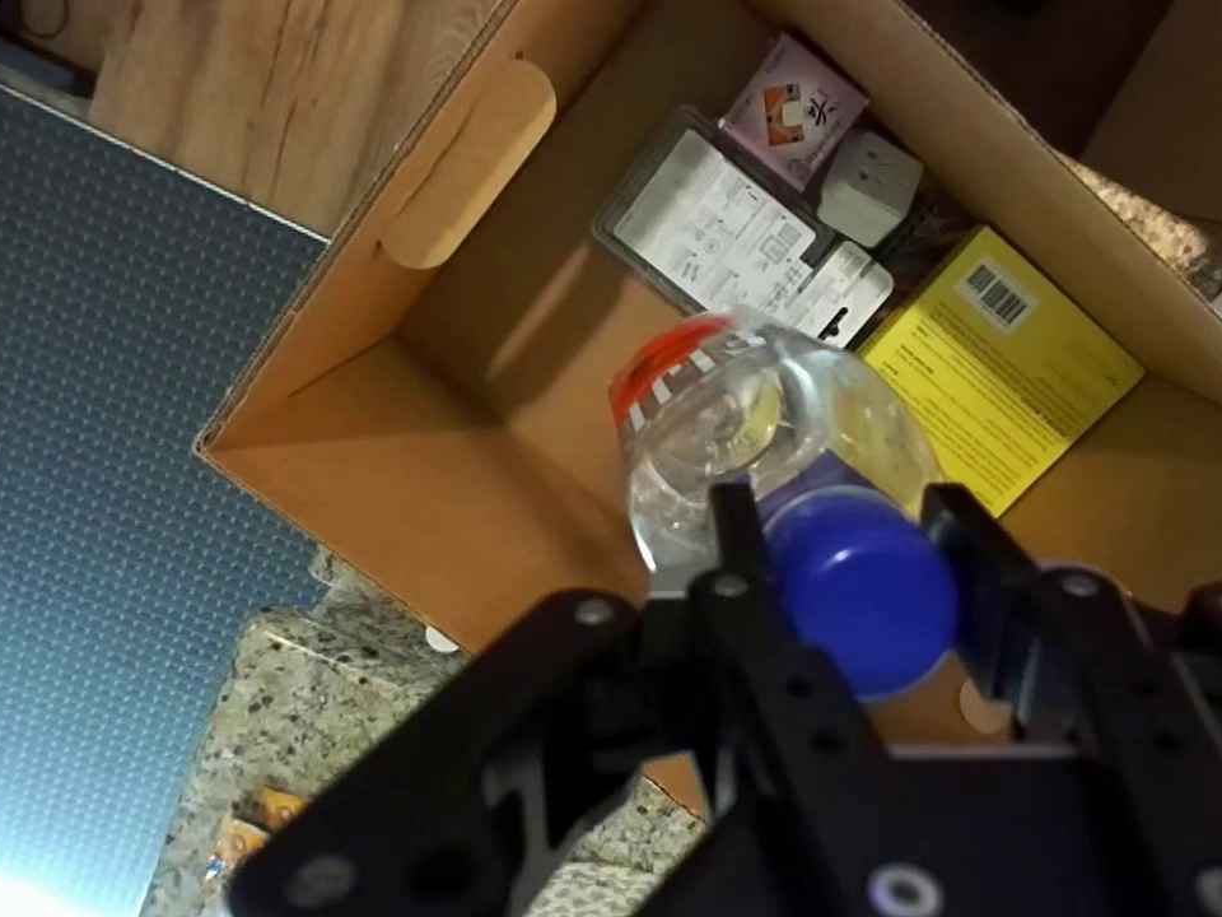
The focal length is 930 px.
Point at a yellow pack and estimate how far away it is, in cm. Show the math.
Position in the image: (999, 361)
Edge pixels: (916, 299), (1069, 445)
Size in pixels = sqrt((1069 - 916)^2 + (445 - 299)^2) = 211 px
Physical size: about 13.8 cm
Depth = focal length * physical size / size in pixels = 930 * 13.8 / 211 = 60.8 cm
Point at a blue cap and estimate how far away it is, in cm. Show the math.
Position in the image: (858, 564)
Edge pixels: (799, 500), (928, 672)
Size in pixels = sqrt((928 - 799)^2 + (672 - 500)^2) = 215 px
Physical size: about 3.5 cm
Depth = focal length * physical size / size in pixels = 930 * 3.5 / 215 = 15.1 cm
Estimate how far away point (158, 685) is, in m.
1.725
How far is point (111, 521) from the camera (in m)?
1.618
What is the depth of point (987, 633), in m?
0.138
